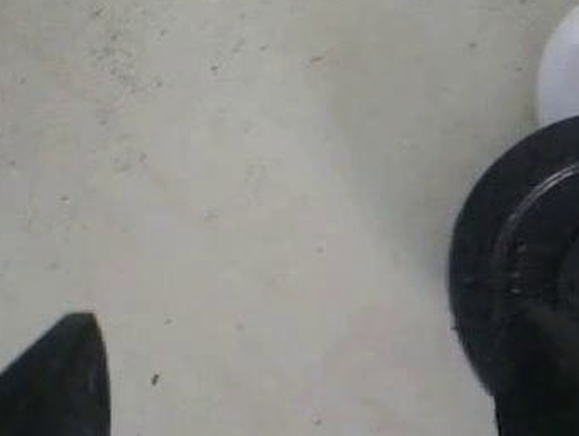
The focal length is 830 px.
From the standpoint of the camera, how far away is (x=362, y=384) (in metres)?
0.26

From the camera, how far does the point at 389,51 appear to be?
0.25 metres

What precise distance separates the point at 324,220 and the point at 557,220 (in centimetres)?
7.4

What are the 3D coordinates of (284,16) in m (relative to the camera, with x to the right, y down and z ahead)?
(-0.002, -0.063, 0.257)

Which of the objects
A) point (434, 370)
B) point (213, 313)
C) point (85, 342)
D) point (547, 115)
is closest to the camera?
point (85, 342)

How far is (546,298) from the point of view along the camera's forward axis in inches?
8.35

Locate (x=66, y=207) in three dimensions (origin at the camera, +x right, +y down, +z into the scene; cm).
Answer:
(-7.7, -0.4, 29.1)

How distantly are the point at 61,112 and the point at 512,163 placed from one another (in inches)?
6.24

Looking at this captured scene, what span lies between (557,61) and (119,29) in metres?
0.14

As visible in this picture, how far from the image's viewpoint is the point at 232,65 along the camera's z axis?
264 millimetres

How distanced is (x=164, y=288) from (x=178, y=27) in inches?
3.40

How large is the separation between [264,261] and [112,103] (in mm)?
76

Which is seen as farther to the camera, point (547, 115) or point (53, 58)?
point (53, 58)

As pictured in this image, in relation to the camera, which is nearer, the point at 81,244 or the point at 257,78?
the point at 257,78

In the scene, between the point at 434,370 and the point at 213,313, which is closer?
the point at 434,370

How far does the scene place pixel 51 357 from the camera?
0.10m

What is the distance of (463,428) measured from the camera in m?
0.25

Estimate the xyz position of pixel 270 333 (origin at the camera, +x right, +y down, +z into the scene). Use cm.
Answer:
(-0.6, 3.6, 26.7)

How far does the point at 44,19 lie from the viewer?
28.8 centimetres

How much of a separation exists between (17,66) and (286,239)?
117 mm

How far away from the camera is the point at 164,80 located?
0.27 m

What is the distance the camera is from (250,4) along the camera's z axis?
0.854ft

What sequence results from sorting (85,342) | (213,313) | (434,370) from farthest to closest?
(213,313) → (434,370) → (85,342)
